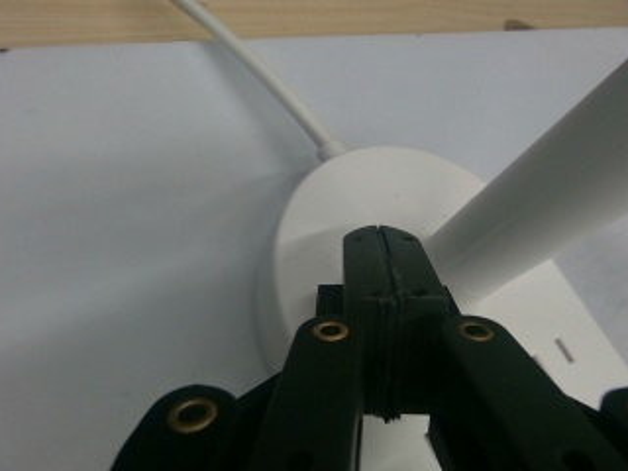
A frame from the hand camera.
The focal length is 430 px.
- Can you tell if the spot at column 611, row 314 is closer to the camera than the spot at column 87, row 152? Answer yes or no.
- no
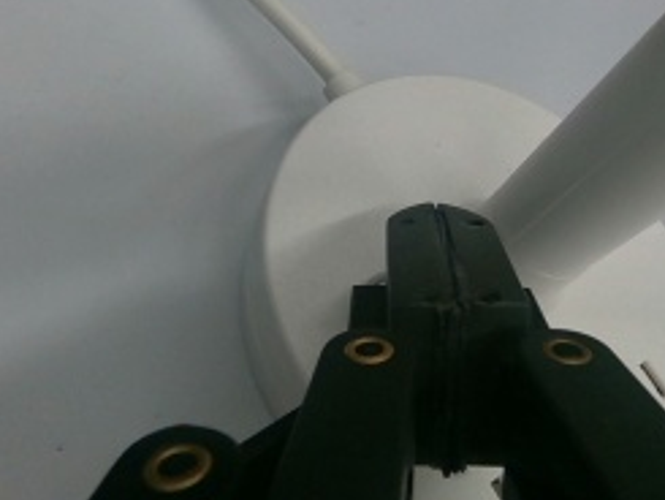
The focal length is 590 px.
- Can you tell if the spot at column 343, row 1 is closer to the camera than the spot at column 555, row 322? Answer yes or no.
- no
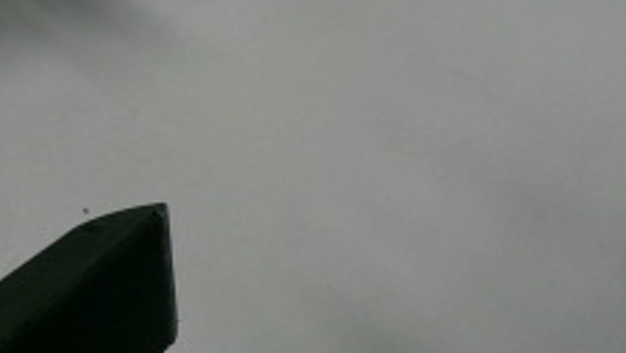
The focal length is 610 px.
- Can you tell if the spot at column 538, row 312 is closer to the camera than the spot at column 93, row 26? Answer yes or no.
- yes
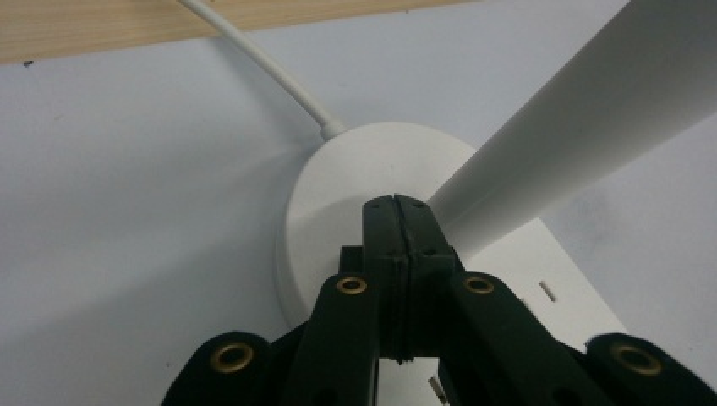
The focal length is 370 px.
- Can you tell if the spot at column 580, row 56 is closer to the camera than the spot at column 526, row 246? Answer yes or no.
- yes
